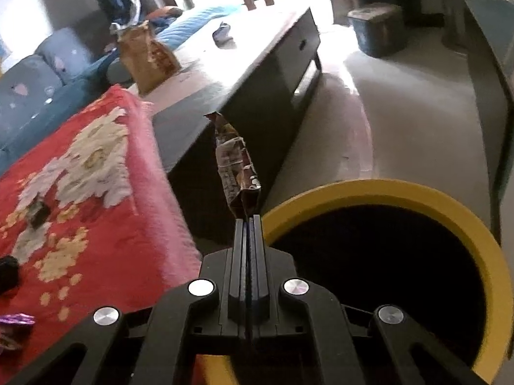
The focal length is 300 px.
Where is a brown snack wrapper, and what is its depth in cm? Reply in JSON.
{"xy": [242, 187], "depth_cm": 12.2}
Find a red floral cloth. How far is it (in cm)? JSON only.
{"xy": [120, 256], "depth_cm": 25.3}
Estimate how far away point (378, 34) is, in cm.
139.3
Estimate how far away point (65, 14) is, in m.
2.637
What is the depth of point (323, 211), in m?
0.301
